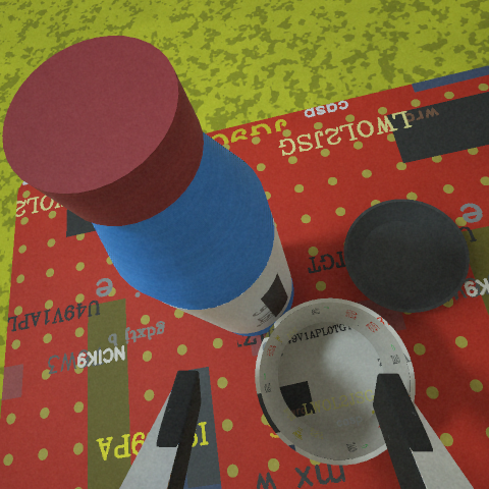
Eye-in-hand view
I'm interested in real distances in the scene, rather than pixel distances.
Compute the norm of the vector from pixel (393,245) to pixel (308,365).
approximately 7.4 cm
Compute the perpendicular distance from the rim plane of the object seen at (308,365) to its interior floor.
approximately 3.9 cm
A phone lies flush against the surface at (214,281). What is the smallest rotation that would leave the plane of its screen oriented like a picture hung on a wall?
approximately 19°
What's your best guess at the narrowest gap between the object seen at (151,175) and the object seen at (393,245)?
approximately 2.7 cm
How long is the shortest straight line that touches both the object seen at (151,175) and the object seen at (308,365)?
approximately 0.5 cm
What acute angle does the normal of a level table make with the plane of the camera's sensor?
approximately 68°
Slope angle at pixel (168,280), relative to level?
approximately 71°
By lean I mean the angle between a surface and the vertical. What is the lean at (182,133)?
approximately 0°
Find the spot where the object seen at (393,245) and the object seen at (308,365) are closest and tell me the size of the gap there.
approximately 1.3 cm
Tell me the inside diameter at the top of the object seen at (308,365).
approximately 5.4 cm
